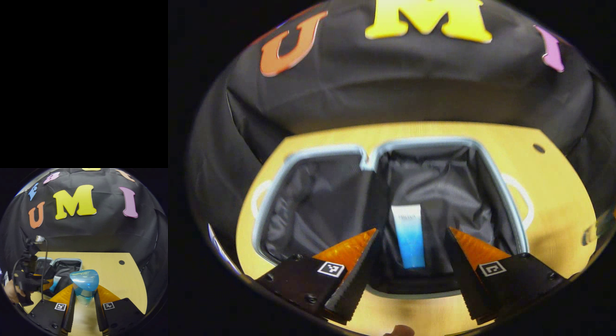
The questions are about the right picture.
Between the white-to-blue tube at column 407, row 234 and the open suitcase at column 504, row 196, the distance is 16 centimetres.
A string stretched from the spot at column 461, row 224 to the spot at column 382, row 153 would measure 20 centimetres.
The real-world distance between the spot at column 353, row 222 and the spot at column 471, row 229 is approximately 18 centimetres.
The depth at the spot at column 435, row 189 is 26 centimetres.
